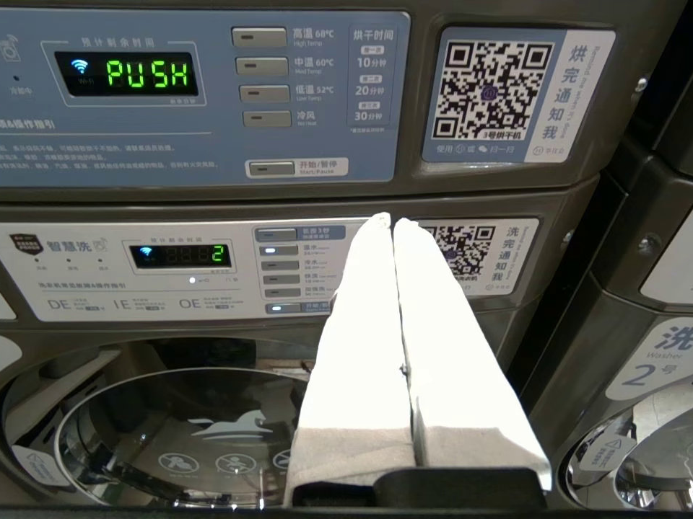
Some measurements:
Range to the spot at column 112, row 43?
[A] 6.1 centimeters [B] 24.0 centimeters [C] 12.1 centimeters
[B]
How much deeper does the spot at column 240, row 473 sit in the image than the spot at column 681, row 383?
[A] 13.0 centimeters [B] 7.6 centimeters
[A]
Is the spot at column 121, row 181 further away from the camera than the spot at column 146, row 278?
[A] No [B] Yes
[A]
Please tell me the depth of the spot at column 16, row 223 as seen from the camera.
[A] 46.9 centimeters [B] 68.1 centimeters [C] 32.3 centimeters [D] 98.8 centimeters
[C]
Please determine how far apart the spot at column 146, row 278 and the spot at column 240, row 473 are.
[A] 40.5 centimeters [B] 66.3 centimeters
[A]
